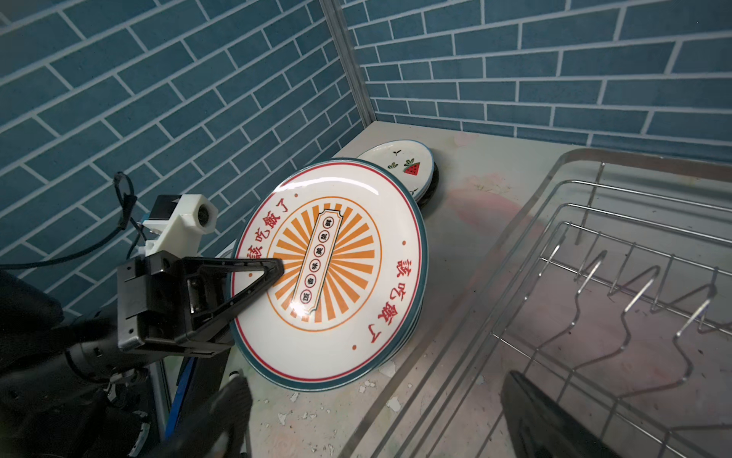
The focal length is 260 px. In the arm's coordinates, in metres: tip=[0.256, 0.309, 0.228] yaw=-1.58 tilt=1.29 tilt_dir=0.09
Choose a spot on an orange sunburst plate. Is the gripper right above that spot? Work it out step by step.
Orange sunburst plate: at (333, 273)
Going straight down, the gripper lands: below the picture
Offset right in the picture ≈ -0.051 m
Offset up in the picture ≈ 0.105 m
Picture right, in the arm's axes = (cos(yaw), sin(yaw)) = (cos(-1.58), sin(-1.58)) = (-0.009, -1.000)
Picture up, in the arm's axes = (-sin(yaw), cos(yaw)) = (1.000, -0.009)
Move = offset right × picture right + offset up × picture up = -0.051 × (-0.009, -1.000) + 0.105 × (1.000, -0.009) = (0.105, 0.050) m
Target = tip + move = (0.256, 0.309) + (0.105, 0.050) = (0.361, 0.359) m
Distance to move = √(0.105² + 0.050²) = 0.116 m
Lined up (within 0.02 m)? 0.116 ≥ 0.02, so no
